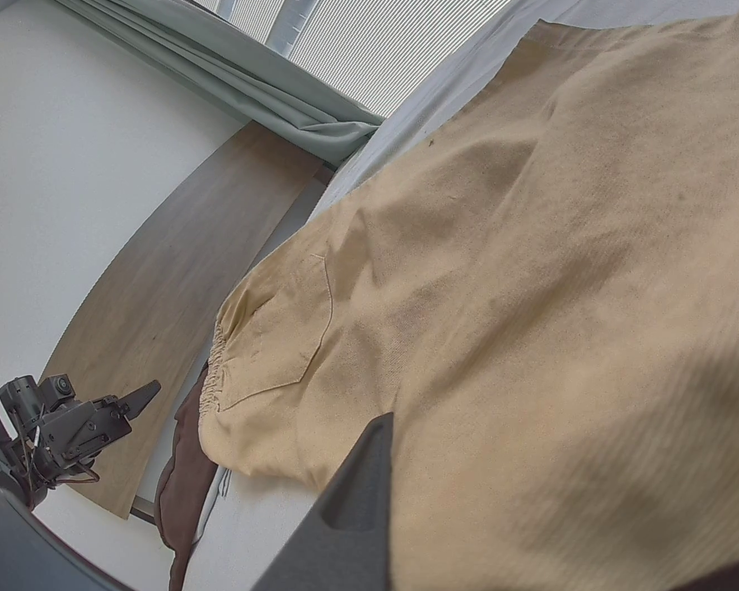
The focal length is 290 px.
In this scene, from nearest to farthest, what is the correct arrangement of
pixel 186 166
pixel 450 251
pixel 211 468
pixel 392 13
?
pixel 450 251
pixel 211 468
pixel 392 13
pixel 186 166

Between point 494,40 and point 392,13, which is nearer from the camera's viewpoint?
point 494,40

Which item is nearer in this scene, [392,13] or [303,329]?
[303,329]

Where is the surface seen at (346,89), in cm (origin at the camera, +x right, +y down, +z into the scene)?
(-10.6, -80.2, 97.5)

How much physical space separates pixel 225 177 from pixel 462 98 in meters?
1.010

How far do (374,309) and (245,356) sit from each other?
189mm

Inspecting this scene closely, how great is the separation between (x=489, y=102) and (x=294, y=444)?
0.302m

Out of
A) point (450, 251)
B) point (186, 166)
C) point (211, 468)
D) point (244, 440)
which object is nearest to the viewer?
point (450, 251)

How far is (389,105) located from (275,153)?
522mm

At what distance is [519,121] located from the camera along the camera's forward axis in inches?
6.55

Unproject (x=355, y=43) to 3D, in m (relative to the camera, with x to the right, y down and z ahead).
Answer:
(-0.074, -0.895, 0.817)

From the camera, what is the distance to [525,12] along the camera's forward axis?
0.279 metres

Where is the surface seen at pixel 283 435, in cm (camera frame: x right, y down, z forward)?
(-6.2, 9.9, 19.4)

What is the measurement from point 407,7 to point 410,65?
8.21 inches

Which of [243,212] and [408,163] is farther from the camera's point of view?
[243,212]

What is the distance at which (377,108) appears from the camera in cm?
102.0

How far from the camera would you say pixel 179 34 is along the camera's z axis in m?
0.806

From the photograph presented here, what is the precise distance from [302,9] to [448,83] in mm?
845

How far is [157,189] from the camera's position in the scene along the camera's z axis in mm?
889

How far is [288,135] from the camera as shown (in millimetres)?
1057

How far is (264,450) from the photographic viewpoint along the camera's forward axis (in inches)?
7.94

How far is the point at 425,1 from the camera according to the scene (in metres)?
0.643

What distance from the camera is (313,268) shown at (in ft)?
0.885
